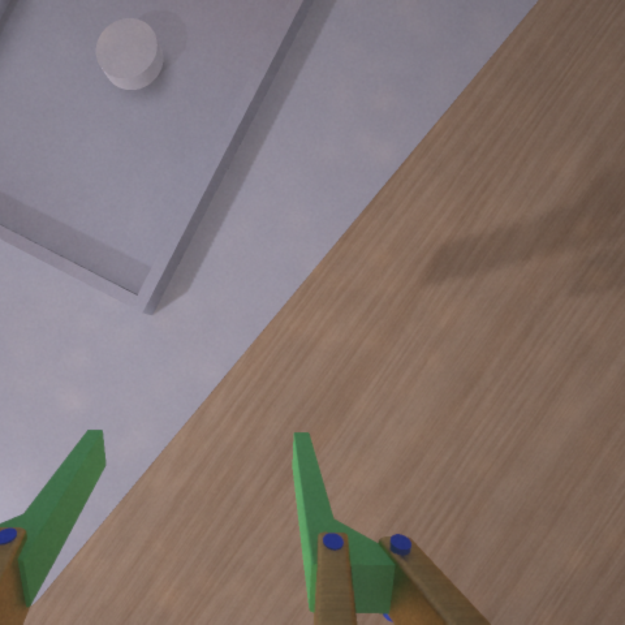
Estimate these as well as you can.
Q: Estimate the sideways and vertical offset of the cap from the gripper's line of sight. (Unit: cm) Just the number. Use signs: + is right and down.
A: -5.2, -15.3
Q: What vertical offset, in the gripper frame, lies between the tray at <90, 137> and the gripper's approach axis in cm? Just the number. Use signs: + is down.
A: -10.9
Q: Where is the spot at <55, 119> left-right relative to the gripper fingers, and how far in cm? Just the number. Count right as positive.
A: -10.0
Q: How far in front of the tool tip does the spot at <143, 160> sit along the approach axis, ignoring sideways offset in cm? Just the number.
A: 13.9
Q: What is the projected distance from the fingertips to the tray along the approach direction in cm? Just the number.
A: 14.7
Q: is the tray on the gripper's right side
A: no
Q: In the image from the wrist camera, what shift lines the gripper up on the spot at <143, 160> in cm? Just the number. Count right and down as positive.
A: -4.6, -9.6
Q: How far forward until the jaws are level with the cap in cm? Just the number.
A: 14.9
